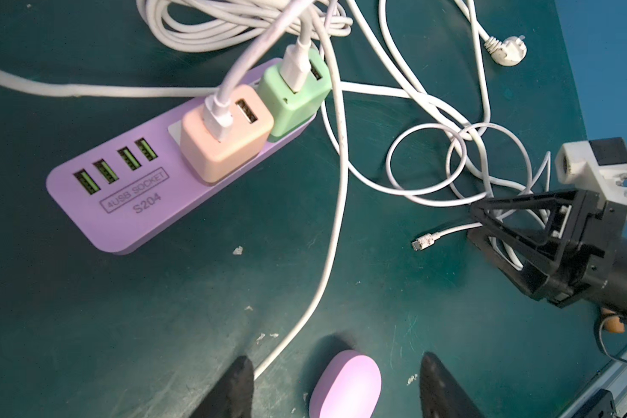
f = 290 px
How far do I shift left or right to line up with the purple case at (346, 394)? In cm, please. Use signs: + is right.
0.8
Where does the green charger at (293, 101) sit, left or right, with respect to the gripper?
left
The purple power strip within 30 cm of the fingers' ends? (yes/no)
yes
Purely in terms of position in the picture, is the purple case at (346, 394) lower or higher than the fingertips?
lower
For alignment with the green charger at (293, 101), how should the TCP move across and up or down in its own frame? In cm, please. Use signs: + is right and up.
-2.3, 6.1
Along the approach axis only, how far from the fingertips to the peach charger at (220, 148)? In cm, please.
6.5
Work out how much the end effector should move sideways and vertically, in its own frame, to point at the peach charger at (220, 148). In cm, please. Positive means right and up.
-5.3, 4.7
